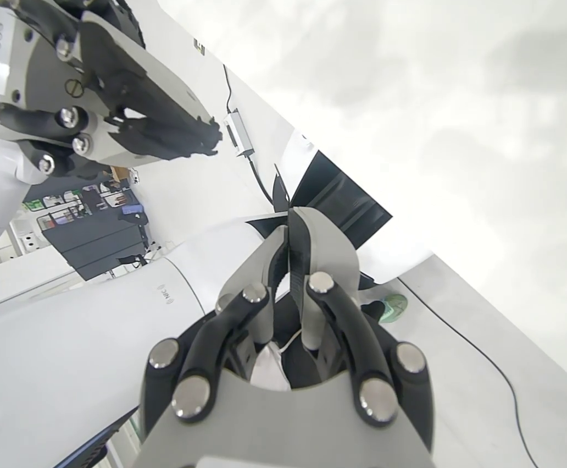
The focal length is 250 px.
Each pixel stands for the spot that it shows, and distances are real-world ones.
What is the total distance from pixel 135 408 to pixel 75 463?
0.263 ft

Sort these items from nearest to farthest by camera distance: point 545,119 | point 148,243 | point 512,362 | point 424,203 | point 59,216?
point 545,119
point 424,203
point 512,362
point 59,216
point 148,243

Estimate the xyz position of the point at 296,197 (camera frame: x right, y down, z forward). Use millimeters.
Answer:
(50, -139, 917)

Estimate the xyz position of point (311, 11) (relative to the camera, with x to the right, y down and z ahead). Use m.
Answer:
(0.035, -0.275, 0.290)

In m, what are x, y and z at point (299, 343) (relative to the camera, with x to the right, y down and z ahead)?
(0.067, 0.457, 1.045)

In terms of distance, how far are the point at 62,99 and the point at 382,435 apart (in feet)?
0.578

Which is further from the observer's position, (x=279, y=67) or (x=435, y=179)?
(x=279, y=67)

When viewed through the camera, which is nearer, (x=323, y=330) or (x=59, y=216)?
(x=323, y=330)

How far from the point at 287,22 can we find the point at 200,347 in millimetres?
405

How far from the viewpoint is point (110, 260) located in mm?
4519

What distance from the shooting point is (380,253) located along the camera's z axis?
30.37 inches

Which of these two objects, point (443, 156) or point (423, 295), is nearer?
point (443, 156)

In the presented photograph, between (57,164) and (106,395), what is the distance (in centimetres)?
38.2

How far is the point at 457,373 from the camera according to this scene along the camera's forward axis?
3.898ft

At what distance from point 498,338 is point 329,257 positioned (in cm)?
127.6

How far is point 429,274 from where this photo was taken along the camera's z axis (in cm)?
106.7

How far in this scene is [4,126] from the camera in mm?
109

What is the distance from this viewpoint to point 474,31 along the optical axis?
201mm

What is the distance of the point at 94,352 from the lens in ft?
1.197

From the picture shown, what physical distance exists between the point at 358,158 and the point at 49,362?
0.497 meters

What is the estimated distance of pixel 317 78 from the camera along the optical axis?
323 mm

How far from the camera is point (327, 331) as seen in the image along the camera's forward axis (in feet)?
0.261

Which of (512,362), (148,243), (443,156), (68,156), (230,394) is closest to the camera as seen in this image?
(230,394)
